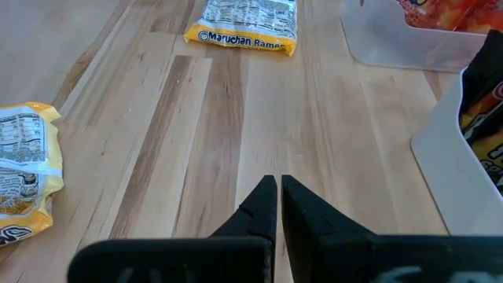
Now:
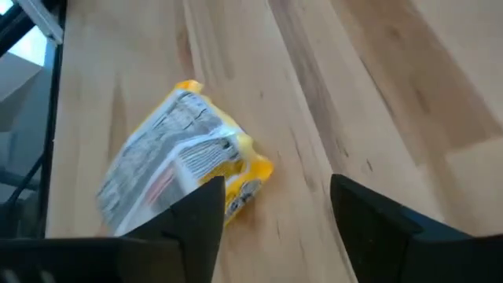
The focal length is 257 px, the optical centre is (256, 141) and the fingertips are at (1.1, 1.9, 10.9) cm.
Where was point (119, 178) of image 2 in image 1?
out of view
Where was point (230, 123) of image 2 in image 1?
[53, 163]
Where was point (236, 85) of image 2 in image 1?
[90, 134]
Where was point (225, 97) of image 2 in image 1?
[73, 137]
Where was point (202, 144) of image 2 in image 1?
[4, 169]
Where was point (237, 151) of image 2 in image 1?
[36, 192]
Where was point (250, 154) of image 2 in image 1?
[43, 201]
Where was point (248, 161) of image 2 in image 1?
[35, 206]
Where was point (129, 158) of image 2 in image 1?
out of view
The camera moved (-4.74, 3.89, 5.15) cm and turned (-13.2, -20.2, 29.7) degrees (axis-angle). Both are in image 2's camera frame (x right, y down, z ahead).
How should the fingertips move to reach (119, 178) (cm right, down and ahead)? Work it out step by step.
Same point in image 1: out of view, so can't triangulate
Estimated depth ≈ 20.6 cm
Right of the camera = (x - centre x) · depth / focal length = (119 - 256) · 20.6 / 257 = -11.0 cm
Down from the camera = (y - centre y) · depth / focal length = (178 - 141) · 20.6 / 257 = 3.0 cm
Offset = (right, down, depth) - fingertips = (-11.0, 3.0, 20.6) - (1.1, 1.9, 10.9) = (-12.1, 1.1, 9.7) cm
Between the fingers? no
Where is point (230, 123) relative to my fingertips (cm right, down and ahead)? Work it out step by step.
Same point in image 1: (53, 163)
Lens distortion: small
Corrected for the turn = (53, 163) rotated by (13.2, 20.2, -29.7) degrees = (188, 166)
Parallax in y = 166 - 123 = 43 px
Pixels from centre = 166 - 141 = 25 px
Depth = (focal length · move down - pixels from centre · move ahead) / parallax = (257 · 3.89 - 25 · 5.15) / 43 = (999.73 - 128.75) / 43 = 870.98 / 43 = 20.3 cm
Right of the camera = (x - centre x) · depth / focal length = (230 - 256) · 20.3 / 257 = -2.1 cm
Down from the camera = (y - centre y) · depth / focal length = (123 - 141) · 20.3 / 257 = -1.4 cm
Offset = (right, down, depth) - fingertips = (-2.1, -1.4, 20.3) - (1.1, 1.9, 10.9) = (-3.2, -3.3, 9.4) cm
Between the fingers? no
